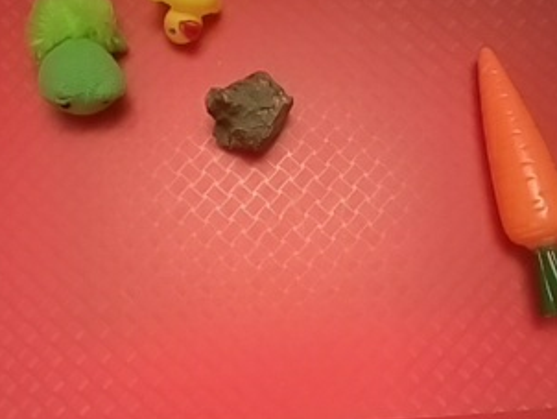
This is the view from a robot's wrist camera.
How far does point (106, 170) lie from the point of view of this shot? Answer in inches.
Close to 11.4in.
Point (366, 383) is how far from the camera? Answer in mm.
I'd say 275mm.
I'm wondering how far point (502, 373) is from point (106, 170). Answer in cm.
I get 20.9cm.
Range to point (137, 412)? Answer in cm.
It's about 26.8cm away.
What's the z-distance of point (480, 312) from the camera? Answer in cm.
About 28.4cm.
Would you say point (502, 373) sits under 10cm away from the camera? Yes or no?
no
